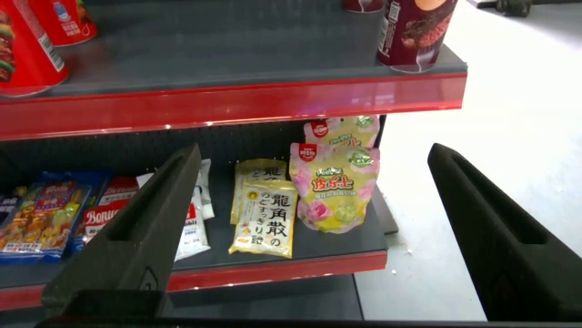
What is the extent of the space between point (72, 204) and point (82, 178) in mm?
83

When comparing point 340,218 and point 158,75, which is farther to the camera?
point 340,218

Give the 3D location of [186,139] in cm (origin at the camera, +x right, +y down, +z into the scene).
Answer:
(-26.2, -5.9, 76.7)

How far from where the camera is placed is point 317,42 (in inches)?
15.02

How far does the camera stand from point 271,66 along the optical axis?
33.7cm

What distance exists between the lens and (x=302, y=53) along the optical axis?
36.0cm

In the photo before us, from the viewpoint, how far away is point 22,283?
60.4cm

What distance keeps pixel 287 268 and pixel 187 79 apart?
1.531 feet

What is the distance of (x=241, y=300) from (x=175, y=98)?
649 mm

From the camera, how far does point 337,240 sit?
2.224 feet

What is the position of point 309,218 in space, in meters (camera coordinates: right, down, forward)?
(0.045, 0.124, 0.673)

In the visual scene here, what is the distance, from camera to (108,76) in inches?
12.82

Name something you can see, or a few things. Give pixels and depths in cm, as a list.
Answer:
- yellow packet (264, 219): 68.0 cm
- green-and-pink pouch (336, 178): 60.2 cm

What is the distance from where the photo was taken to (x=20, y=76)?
0.287 meters

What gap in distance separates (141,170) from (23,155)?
0.909 feet

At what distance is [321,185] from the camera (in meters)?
0.612

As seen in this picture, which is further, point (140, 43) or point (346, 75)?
point (140, 43)

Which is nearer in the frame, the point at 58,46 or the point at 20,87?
the point at 20,87
